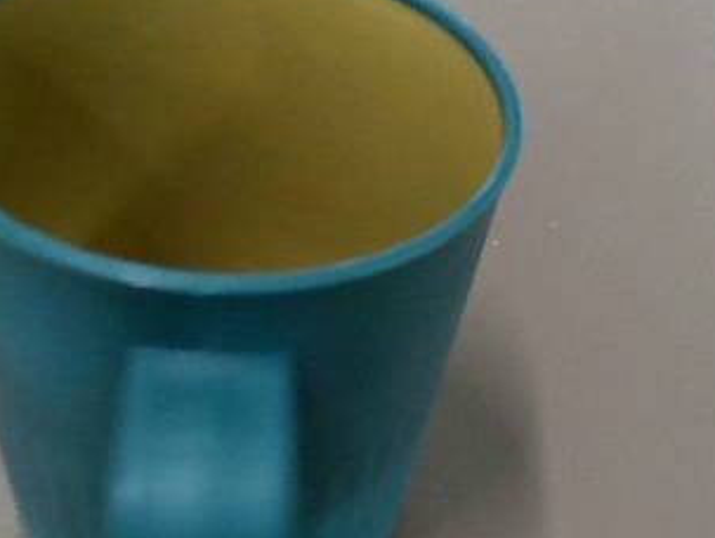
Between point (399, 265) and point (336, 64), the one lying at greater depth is point (336, 64).
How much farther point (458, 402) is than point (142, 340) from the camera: 0.107 m.
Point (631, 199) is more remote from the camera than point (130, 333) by 0.173 m.
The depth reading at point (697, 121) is 0.314 m.
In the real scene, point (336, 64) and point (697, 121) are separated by 0.202 m, point to point.
